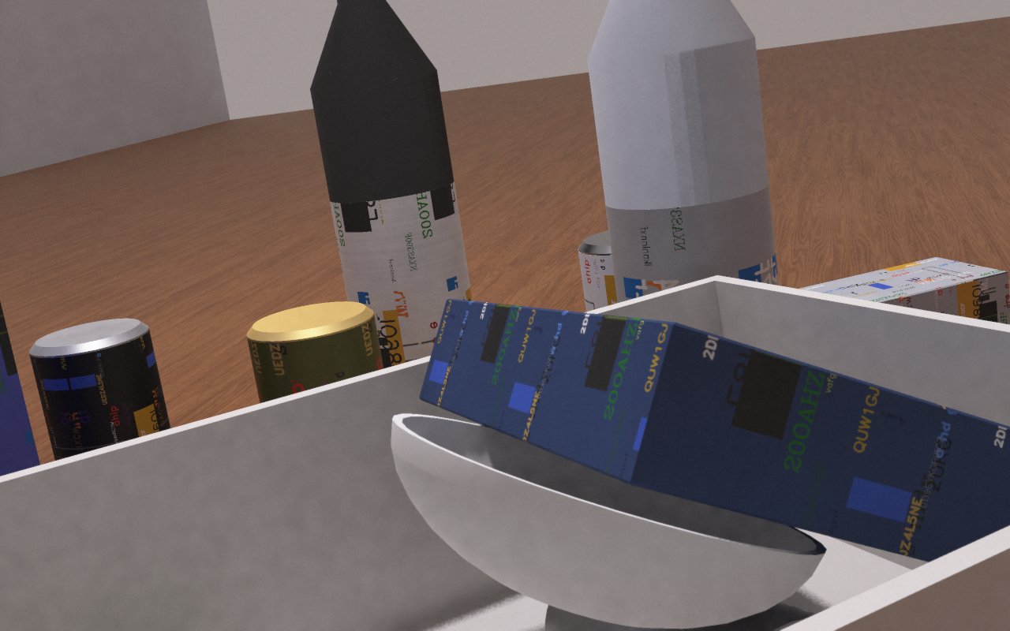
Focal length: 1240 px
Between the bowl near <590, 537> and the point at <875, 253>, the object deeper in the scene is the point at <875, 253>.
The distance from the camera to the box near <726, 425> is 326 millimetres.
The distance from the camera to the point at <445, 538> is 356 millimetres.
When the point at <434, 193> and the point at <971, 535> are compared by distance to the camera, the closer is the point at <971, 535>.
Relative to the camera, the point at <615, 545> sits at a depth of 317 millimetres.
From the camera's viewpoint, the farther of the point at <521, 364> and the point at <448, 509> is the point at <521, 364>.
